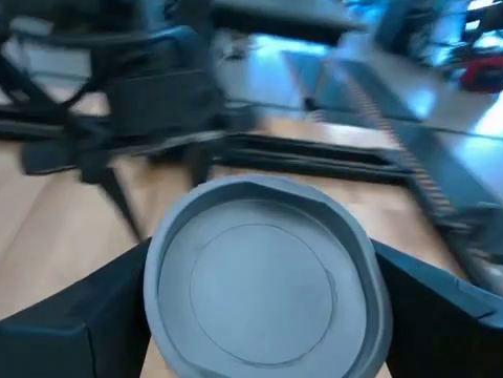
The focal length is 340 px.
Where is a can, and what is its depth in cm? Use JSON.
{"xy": [258, 280], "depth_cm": 9.1}
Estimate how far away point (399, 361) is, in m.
0.084
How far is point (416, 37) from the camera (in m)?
4.253
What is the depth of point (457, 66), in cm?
379.2
